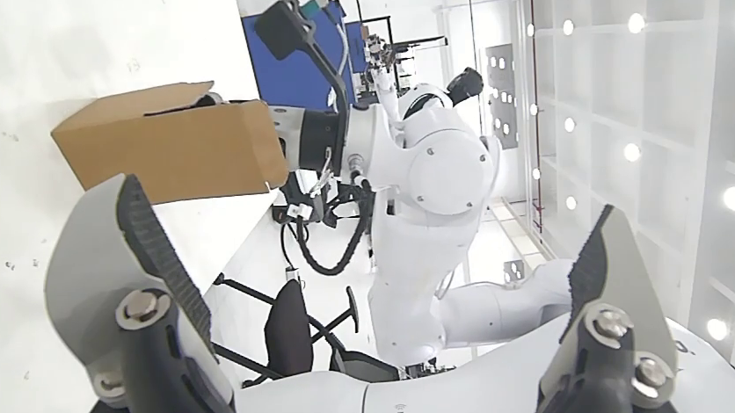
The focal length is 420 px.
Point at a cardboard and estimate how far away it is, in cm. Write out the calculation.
Location: (224, 149)
Opposite edges: (63, 154), (275, 132)
Apparent size = sqrt((275 - 63)**2 + (154 - 132)**2) = 213 px
Physical size ~ 17.5 cm
Depth = focal length * physical size / apparent size = 420 * 17.5 / 213 = 34.5 cm
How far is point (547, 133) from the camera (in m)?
7.457
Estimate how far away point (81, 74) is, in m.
0.370
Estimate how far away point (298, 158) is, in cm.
36.5
